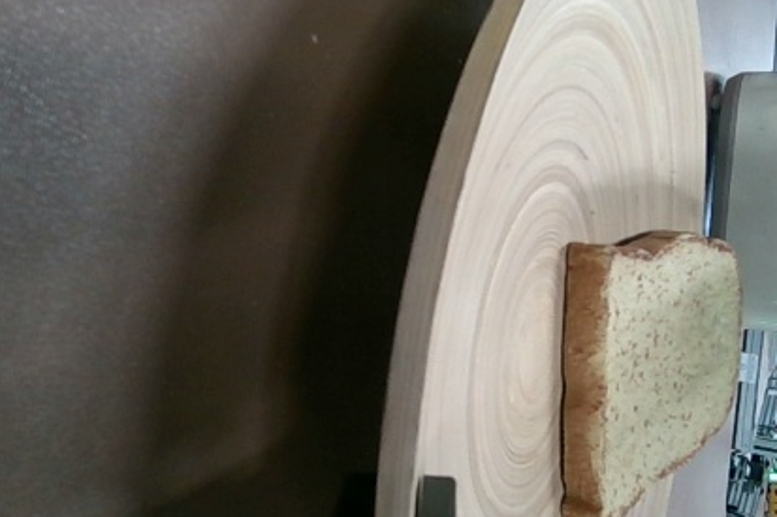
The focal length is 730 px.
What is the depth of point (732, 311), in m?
0.362
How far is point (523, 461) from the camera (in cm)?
24.8
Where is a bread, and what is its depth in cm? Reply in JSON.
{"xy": [651, 329], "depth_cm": 29.5}
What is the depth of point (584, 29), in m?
0.225
